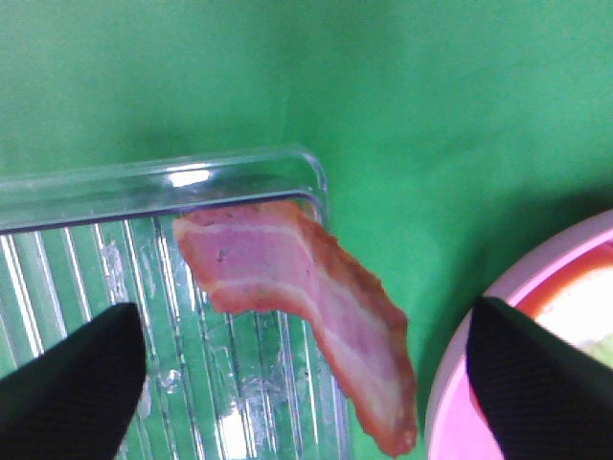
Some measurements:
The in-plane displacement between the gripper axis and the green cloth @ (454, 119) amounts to 61 millimeters right and 39 millimeters up.
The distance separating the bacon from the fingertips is 69 millimeters.
